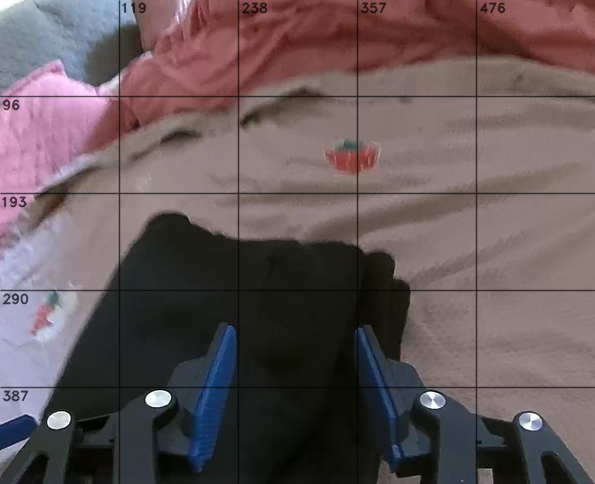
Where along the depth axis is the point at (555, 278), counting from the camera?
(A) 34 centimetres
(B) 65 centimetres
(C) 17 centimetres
C
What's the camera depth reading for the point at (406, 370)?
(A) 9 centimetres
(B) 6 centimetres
A
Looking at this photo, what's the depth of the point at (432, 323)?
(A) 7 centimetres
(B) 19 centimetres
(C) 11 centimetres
B
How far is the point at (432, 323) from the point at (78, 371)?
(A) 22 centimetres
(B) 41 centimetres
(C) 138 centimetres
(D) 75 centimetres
A
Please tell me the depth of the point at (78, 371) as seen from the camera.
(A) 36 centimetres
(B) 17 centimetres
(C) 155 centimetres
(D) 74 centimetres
B
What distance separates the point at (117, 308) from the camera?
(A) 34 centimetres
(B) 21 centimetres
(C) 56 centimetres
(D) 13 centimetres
B
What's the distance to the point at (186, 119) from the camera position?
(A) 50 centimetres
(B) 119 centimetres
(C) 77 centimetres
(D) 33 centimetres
A
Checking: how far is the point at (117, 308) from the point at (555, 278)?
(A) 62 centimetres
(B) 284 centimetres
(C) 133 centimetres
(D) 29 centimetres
D
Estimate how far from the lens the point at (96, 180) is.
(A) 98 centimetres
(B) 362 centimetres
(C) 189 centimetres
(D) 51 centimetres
D
